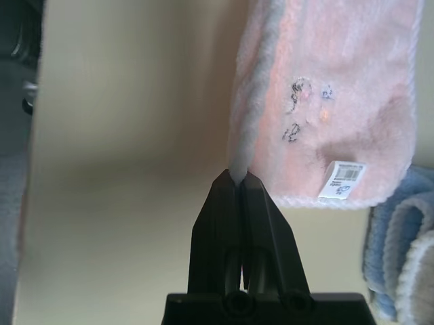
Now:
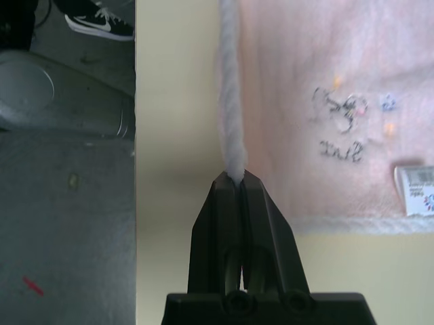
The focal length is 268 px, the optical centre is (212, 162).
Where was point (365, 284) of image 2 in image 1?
hidden
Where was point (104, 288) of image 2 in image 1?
out of view
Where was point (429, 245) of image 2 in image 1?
[325, 231]
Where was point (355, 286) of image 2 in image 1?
hidden
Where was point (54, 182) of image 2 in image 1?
out of view
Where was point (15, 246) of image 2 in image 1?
out of view
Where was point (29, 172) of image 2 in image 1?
out of view
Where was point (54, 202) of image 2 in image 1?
out of view
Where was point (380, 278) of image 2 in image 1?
hidden
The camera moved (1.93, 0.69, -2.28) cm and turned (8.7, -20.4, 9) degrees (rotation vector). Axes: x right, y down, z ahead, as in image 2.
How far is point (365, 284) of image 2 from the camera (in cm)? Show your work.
In image 1: hidden, so can't triangulate
Estimated depth ≈ 18.4 cm
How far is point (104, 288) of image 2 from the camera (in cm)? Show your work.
In image 1: out of view, so can't triangulate
Estimated depth ≈ 96.8 cm
